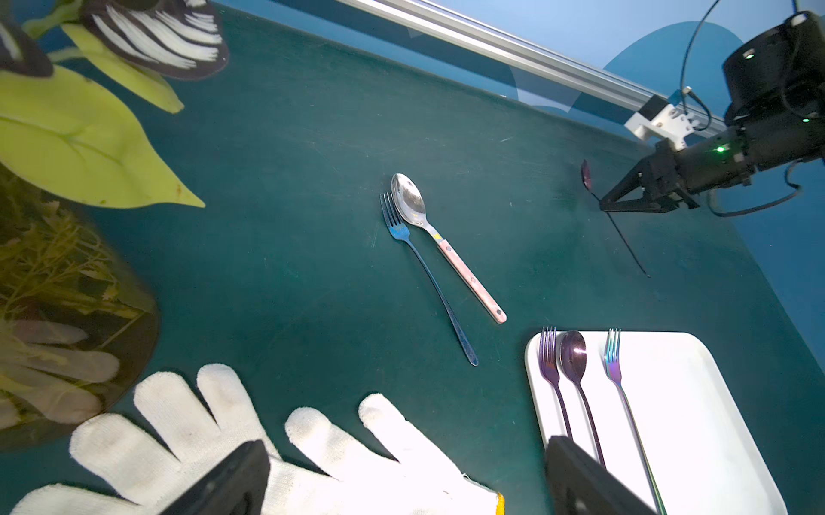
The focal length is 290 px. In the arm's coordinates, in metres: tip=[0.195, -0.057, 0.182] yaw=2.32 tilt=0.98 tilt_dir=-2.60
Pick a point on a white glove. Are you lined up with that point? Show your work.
White glove: pixel (312, 445)
Where the gripper would land if lowered straight down: (347, 435)
Offset right in the image ≈ -0.027 m
Offset up in the image ≈ -0.007 m
Image right, in the arm's axes = (cos(yaw), sin(yaw)) = (cos(2.32), sin(2.32)) = (-0.681, 0.732)
Image up, in the arm's axes = (-sin(yaw), cos(yaw)) = (-0.732, -0.681)
Move = offset right × image right + offset up × image up = -0.027 × (-0.681, 0.732) + (-0.007) × (-0.732, -0.681) = (0.024, -0.015) m
Target = tip + move = (0.195, -0.057) + (0.024, -0.015) = (0.219, -0.072) m
Length of the move = √(0.024² + (-0.015)²) = 0.028 m
Lined up (within 0.02 m)? 0.028 ≥ 0.02, so no
